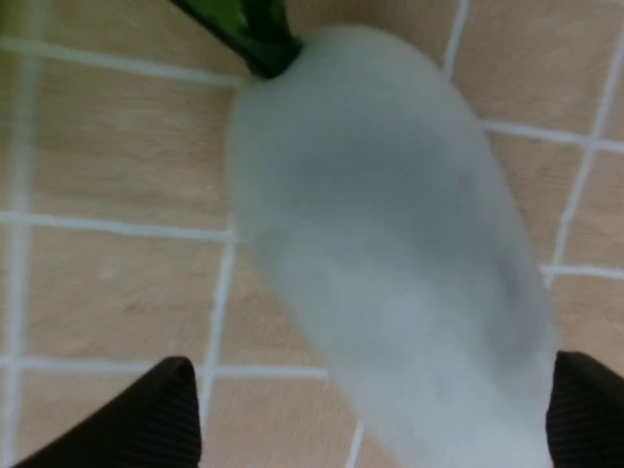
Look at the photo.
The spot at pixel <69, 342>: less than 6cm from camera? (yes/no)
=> no
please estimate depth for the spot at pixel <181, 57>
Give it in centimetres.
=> 11.9cm
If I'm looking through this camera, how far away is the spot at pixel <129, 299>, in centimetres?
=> 13.9cm
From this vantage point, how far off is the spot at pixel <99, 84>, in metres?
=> 0.117m
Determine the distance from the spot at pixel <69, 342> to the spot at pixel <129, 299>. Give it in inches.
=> 0.7in
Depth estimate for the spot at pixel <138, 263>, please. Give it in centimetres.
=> 13.5cm
